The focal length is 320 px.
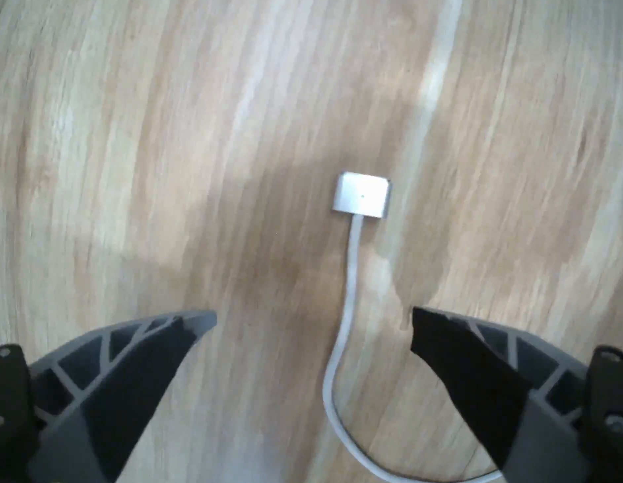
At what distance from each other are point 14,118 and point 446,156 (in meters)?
0.16

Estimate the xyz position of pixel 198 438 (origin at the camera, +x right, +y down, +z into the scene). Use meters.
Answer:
(-0.048, 0.084, 0.130)

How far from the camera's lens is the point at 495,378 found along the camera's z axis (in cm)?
7.1

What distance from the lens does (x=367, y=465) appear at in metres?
0.14

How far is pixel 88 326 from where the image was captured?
4.50 inches

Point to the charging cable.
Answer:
[350,292]

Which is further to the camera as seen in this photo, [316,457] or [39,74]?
[316,457]

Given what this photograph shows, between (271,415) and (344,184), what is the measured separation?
3.87 inches

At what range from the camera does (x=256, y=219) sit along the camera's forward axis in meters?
0.11

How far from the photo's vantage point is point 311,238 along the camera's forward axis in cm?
11.4

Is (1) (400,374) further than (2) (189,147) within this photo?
Yes

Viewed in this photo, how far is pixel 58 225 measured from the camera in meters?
0.10

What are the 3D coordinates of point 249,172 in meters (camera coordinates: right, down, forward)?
(-0.021, -0.023, 0.107)

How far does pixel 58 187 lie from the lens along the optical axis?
0.10 metres

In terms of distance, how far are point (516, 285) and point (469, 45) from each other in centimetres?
9.5

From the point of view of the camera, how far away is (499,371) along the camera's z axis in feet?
0.23

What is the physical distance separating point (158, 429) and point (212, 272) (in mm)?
76
